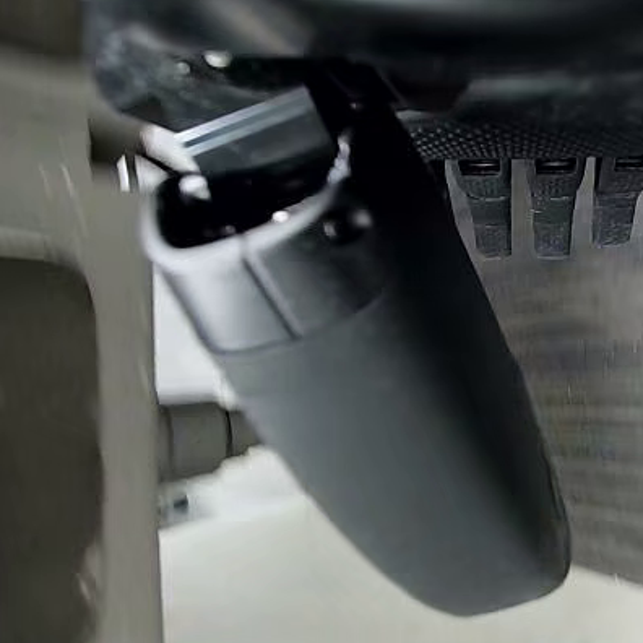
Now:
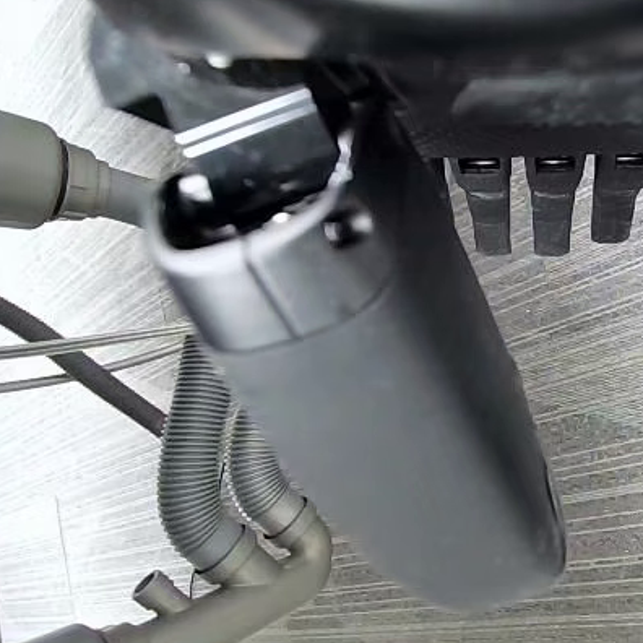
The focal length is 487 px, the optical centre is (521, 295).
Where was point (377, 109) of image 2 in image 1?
on the gripper
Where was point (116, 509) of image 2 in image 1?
hidden
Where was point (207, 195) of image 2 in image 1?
on the gripper
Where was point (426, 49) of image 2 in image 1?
on the gripper
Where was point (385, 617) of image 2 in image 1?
hidden
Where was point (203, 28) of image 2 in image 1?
on the gripper
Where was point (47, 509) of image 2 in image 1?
hidden
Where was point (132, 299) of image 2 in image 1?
hidden
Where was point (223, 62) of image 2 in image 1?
on the gripper
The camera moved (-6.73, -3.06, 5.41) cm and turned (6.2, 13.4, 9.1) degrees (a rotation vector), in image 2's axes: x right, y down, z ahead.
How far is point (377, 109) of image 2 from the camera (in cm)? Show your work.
Match in image 1: it moves with the camera, so can't triangulate
Estimated depth ≈ 5.7 cm
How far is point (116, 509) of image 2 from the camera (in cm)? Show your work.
Match in image 1: hidden, so can't triangulate
Estimated depth ≈ 110.0 cm
